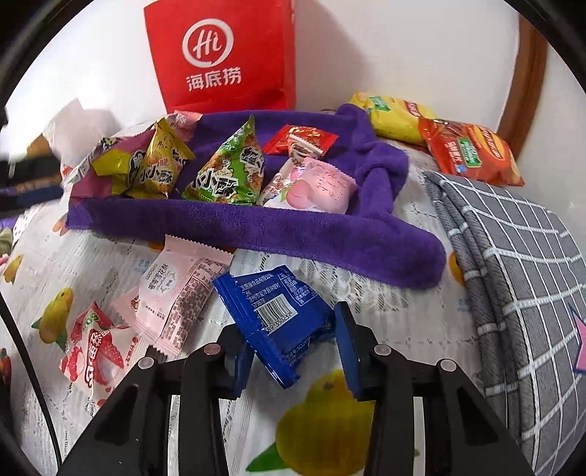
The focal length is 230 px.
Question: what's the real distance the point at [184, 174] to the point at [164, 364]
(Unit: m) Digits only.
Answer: 0.21

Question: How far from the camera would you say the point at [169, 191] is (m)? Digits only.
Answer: 0.19

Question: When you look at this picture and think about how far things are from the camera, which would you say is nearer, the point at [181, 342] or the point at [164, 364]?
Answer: point at [164, 364]

